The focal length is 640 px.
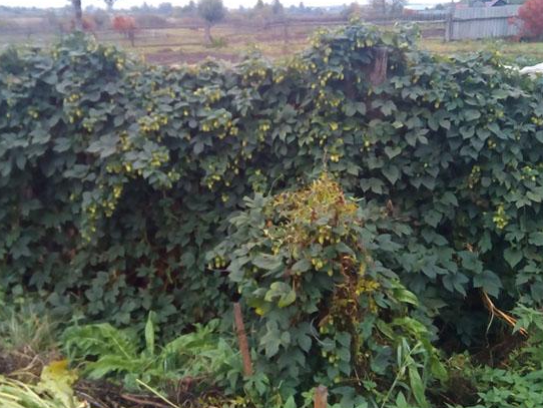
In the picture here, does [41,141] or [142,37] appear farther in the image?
[142,37]

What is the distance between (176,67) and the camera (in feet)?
15.3

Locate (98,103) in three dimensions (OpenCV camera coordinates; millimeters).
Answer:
(-1230, -713, 4507)

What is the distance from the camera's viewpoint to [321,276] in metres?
3.09

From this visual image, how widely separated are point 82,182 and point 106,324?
1.06 metres

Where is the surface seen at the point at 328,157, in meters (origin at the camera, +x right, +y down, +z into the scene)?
(0.37, -0.30, 4.21)

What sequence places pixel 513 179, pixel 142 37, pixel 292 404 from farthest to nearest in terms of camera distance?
pixel 142 37 > pixel 513 179 > pixel 292 404

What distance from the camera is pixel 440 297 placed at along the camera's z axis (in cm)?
426

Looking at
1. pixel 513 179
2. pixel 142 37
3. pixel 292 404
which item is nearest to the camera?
pixel 292 404

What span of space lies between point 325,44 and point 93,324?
240cm

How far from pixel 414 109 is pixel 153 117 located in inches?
68.2

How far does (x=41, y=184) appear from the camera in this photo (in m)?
4.78

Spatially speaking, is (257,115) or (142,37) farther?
(142,37)

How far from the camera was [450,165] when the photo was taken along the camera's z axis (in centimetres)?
436

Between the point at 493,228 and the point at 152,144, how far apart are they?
2.27 m

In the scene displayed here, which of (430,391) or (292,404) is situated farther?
(430,391)

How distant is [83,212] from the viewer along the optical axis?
4395 mm

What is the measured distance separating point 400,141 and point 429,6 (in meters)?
6.11

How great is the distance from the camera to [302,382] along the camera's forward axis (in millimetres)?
3113

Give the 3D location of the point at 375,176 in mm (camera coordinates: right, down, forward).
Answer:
(691, -182, 4318)

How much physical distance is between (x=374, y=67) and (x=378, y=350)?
2068 mm

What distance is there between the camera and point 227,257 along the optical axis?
381 cm

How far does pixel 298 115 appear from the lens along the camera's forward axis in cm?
439
